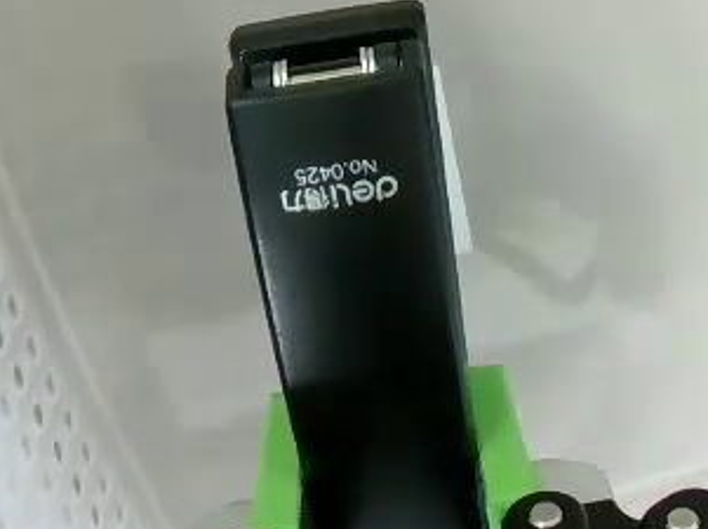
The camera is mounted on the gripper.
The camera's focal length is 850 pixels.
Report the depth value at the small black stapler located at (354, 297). about 4.6 inches
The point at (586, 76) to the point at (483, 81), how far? about 1.0 inches
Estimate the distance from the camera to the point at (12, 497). about 7.0 inches
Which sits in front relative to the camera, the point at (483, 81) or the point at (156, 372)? the point at (483, 81)
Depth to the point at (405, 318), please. about 4.7 inches
